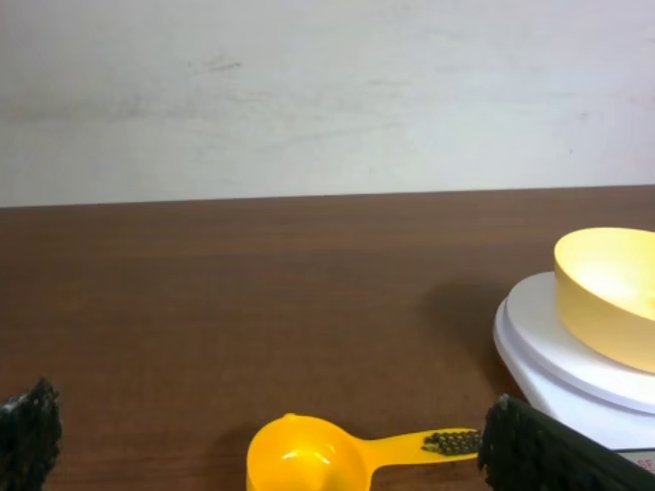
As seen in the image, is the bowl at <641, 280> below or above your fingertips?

In the image, the bowl at <641, 280> is above the fingertips.

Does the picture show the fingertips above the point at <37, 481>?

Yes.

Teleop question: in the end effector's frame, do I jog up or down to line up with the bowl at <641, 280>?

For pointing at the bowl at <641, 280>, the required vertical shift in gripper coordinates is down.

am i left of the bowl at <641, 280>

Yes.

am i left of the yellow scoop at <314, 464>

Yes.

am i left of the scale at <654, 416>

Yes.

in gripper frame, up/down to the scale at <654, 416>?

On the wrist cam picture, the scale at <654, 416> is away from where the fingers aim, vertically, by 5.1 inches down.

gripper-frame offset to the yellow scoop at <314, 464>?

The hand-frame displacement from the fingertips to the yellow scoop at <314, 464> is 0.8 inches right, 5.8 inches down and 4.3 inches forward.

